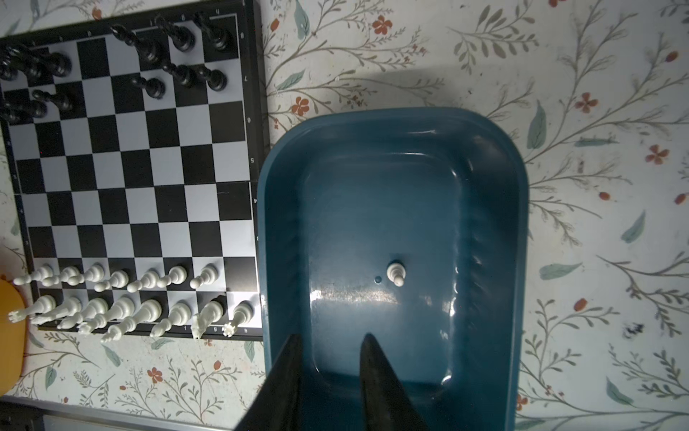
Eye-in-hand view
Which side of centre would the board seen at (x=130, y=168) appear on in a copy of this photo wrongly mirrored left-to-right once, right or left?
Right

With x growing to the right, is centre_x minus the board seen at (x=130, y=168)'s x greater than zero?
Yes

